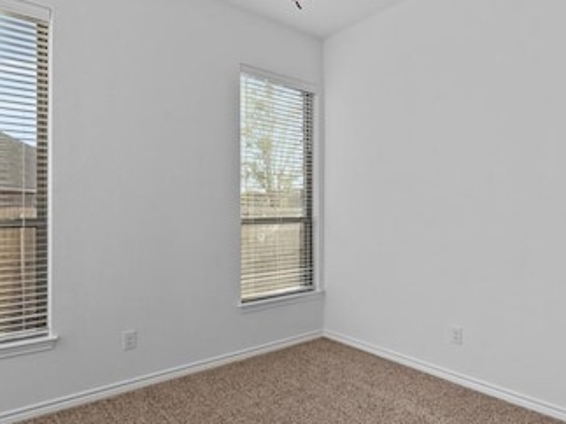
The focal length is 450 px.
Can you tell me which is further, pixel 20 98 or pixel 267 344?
pixel 267 344

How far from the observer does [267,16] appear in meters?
3.65

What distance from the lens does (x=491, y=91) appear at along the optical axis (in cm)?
277

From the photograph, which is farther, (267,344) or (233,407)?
(267,344)

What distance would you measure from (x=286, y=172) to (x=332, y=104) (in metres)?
0.74

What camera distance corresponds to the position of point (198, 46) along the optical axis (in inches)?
129

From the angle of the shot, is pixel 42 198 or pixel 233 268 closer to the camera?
pixel 42 198

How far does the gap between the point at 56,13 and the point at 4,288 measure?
158 cm

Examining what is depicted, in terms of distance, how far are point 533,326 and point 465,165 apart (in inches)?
42.9

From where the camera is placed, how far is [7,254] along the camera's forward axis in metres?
2.62

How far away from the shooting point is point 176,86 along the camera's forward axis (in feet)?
10.4

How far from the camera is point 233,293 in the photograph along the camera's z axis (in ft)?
11.4

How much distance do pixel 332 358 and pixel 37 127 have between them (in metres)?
2.54

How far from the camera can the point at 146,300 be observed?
304 centimetres

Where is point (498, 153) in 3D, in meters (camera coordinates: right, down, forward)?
(1.36, -0.37, 2.74)

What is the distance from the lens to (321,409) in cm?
265

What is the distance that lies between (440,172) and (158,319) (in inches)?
85.7

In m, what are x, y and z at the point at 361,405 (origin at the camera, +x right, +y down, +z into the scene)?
(0.49, 1.17, 2.67)

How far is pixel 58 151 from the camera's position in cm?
270

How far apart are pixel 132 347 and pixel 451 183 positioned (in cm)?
238

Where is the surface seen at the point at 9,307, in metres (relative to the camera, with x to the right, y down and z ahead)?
(-1.50, 0.53, 2.61)
